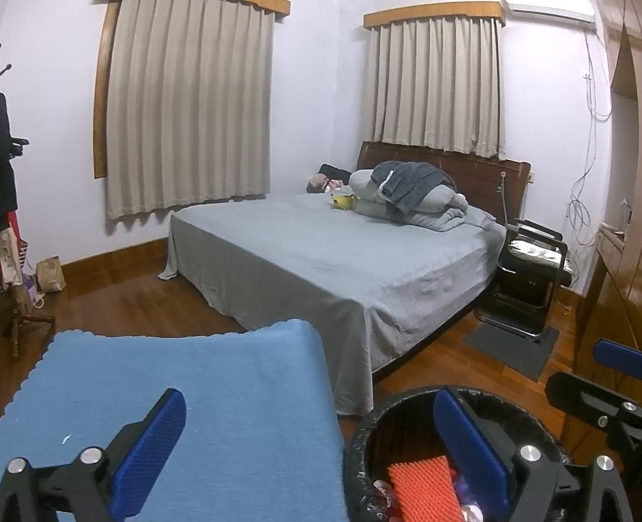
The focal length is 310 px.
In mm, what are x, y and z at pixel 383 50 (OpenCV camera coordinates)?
(660, -2220, 2615)

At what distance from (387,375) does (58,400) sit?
3.807ft

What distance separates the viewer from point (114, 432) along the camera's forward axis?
0.322 m

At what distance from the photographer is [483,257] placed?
1.707m

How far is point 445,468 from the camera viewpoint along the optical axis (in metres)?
0.376

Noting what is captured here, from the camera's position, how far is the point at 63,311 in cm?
150.3

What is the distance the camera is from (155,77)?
1881mm

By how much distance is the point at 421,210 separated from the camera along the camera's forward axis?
1.803m

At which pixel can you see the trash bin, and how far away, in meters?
(362, 462), 0.311 meters

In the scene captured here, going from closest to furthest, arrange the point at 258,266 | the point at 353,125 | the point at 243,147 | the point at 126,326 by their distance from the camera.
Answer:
the point at 258,266 → the point at 126,326 → the point at 243,147 → the point at 353,125

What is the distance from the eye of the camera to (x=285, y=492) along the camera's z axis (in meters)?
0.284

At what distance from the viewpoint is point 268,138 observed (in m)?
2.813

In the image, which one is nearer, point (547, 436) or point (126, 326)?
point (547, 436)

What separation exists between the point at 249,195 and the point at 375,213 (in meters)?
1.410

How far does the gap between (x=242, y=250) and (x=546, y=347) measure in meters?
1.775

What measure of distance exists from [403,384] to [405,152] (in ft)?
7.624

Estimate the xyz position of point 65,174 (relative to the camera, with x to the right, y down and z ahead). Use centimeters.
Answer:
(-190.4, -74.1, 167.3)

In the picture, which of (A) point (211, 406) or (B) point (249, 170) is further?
(B) point (249, 170)
